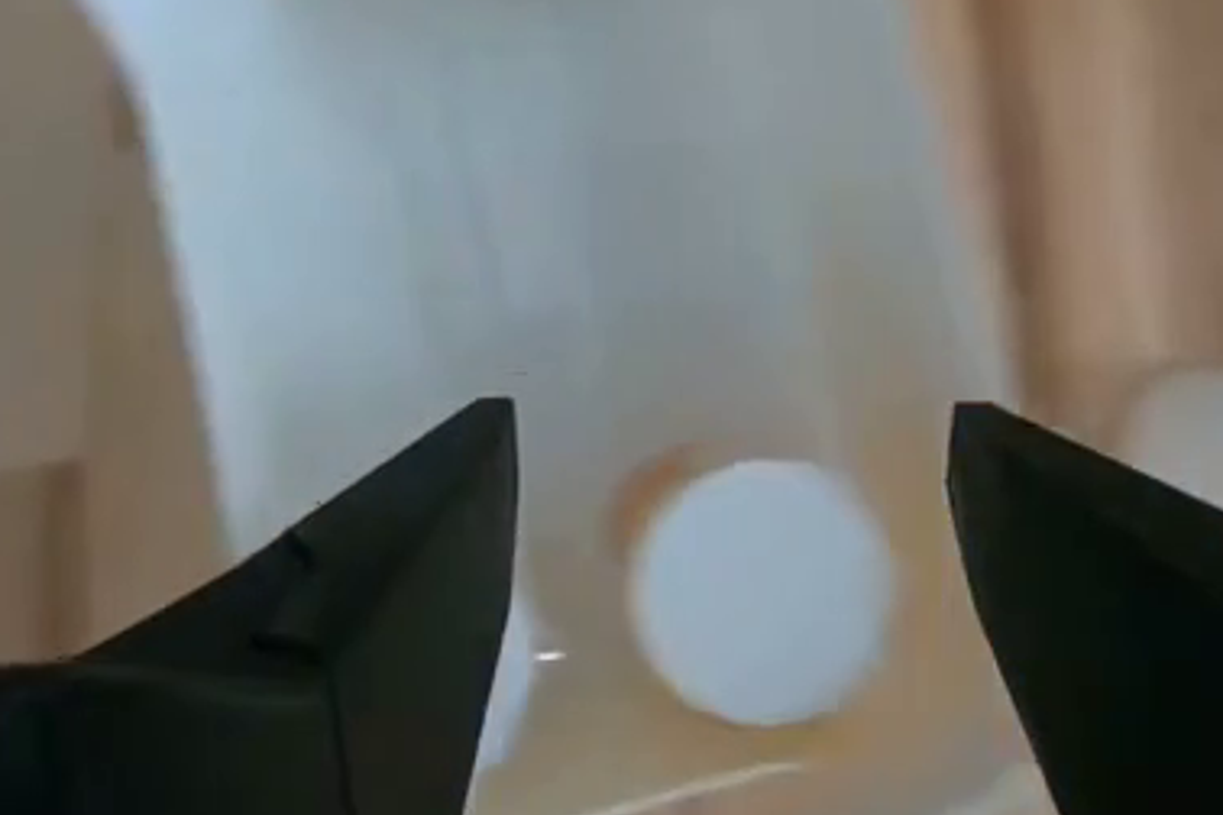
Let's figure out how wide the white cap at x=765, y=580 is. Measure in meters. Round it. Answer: 0.04
